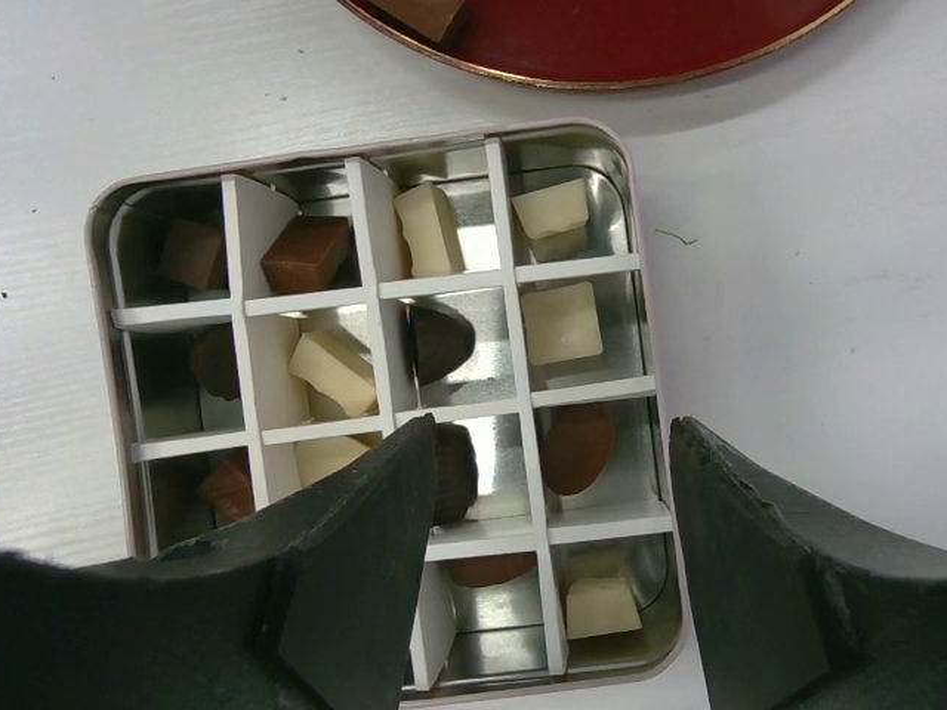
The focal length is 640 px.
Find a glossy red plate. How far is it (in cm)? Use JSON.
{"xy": [598, 45], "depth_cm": 25.4}
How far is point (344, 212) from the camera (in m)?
0.255
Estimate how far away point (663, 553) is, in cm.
24.6
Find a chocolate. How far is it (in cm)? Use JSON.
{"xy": [193, 258], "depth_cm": 24.0}
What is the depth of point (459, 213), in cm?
25.7
